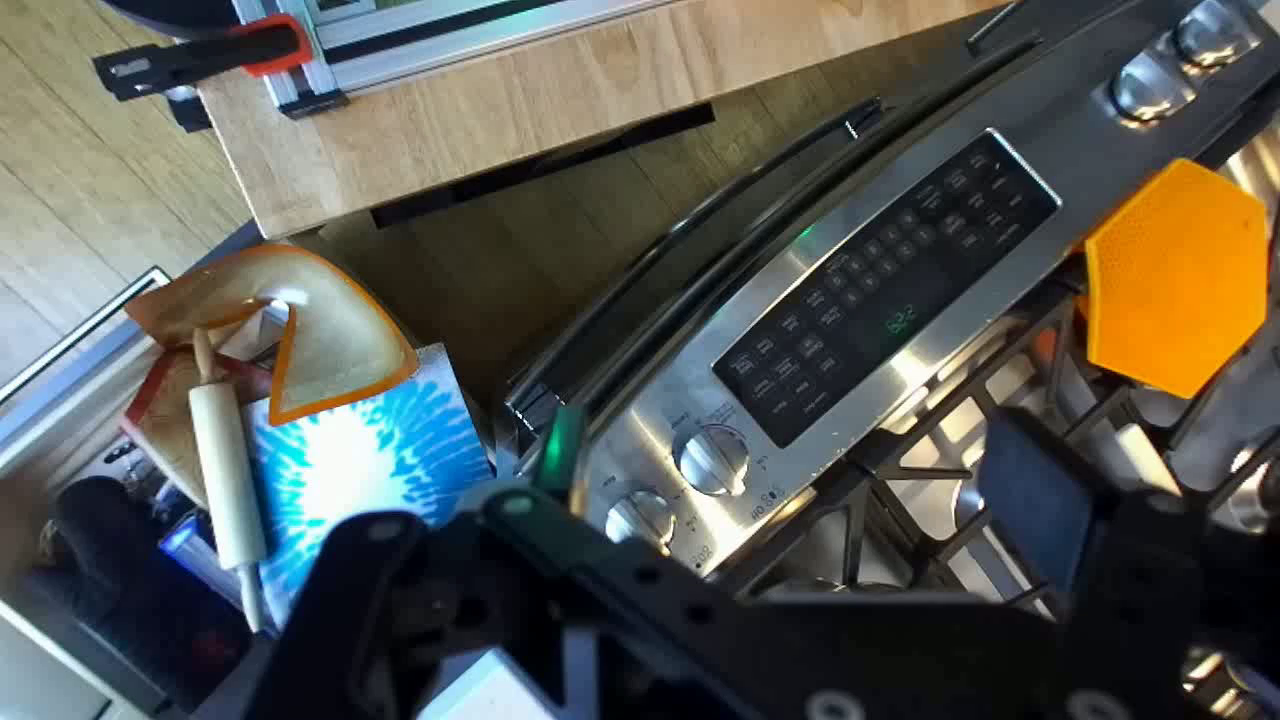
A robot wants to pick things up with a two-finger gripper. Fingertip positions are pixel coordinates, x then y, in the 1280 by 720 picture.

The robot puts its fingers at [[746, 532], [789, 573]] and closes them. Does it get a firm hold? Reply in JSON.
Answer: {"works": true}

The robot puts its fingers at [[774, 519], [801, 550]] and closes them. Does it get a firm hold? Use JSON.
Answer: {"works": true}

